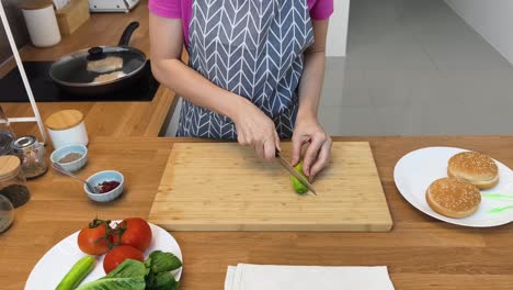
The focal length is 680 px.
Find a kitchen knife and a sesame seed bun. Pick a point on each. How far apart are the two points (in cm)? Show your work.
Kitchen knife: pixel (294, 173), depth: about 127.9 cm
Sesame seed bun: pixel (453, 197), depth: about 123.1 cm
Difference across the image: about 28.7 cm
Depth difference = 127.9 - 123.1 = 4.8 cm
Distance = sqrt(difference across the image^2 + depth difference^2) = sqrt(28.7^2 + 4.8^2) = 29.1 cm
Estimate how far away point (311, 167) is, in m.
1.321
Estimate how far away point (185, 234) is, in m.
1.230
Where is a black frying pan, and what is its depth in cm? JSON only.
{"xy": [90, 79], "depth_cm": 189.6}
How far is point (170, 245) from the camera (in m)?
1.190
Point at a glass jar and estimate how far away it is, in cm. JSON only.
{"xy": [31, 156], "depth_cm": 137.2}
